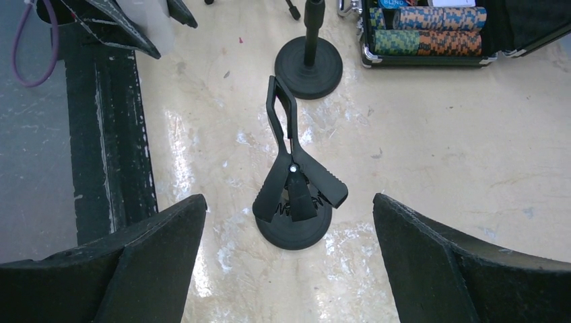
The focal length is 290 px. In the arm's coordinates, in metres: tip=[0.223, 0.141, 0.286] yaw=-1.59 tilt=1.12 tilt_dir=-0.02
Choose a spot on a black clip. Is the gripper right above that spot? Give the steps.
Black clip: pixel (296, 171)
Going straight down, the gripper lands at: (287, 219)
Offset right in the picture: about 0.006 m
Offset up in the picture: about 0.024 m
Picture right, in the arm's axes = (cos(yaw), sin(yaw)) = (cos(-1.59), sin(-1.59)) = (-0.019, -1.000)
Picture up, in the arm's axes = (-sin(yaw), cos(yaw)) = (1.000, -0.019)
Move = offset right * picture right + offset up * picture up = 0.006 * (-0.019, -1.000) + 0.024 * (1.000, -0.019) = (0.024, -0.006) m
Goal = tip + move = (0.223, 0.141) + (0.024, -0.006) = (0.247, 0.135) m
Length of the move = sqrt(0.024^2 + (-0.006)^2) = 0.025 m
Lined up (within 0.02 m)? 0.025 >= 0.02, so no
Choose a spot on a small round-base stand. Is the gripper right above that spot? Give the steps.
Small round-base stand: pixel (292, 235)
Going straight down, the gripper lands at: (287, 219)
Offset right in the picture: about 0.008 m
Offset up in the picture: about 0.011 m (as if seen from straight overhead; perspective puts the point's pixel below the landing spot)
Picture right, in the arm's axes = (cos(yaw), sin(yaw)) = (cos(-1.59), sin(-1.59)) = (-0.019, -1.000)
Picture up, in the arm's axes = (-sin(yaw), cos(yaw)) = (1.000, -0.019)
Move = offset right * picture right + offset up * picture up = 0.008 * (-0.019, -1.000) + 0.011 * (1.000, -0.019) = (0.011, -0.008) m
Goal = tip + move = (0.223, 0.141) + (0.011, -0.008) = (0.234, 0.133) m
Length of the move = sqrt(0.011^2 + (-0.008)^2) = 0.014 m
Lined up (within 0.02 m)? 0.014 < 0.02, so yes
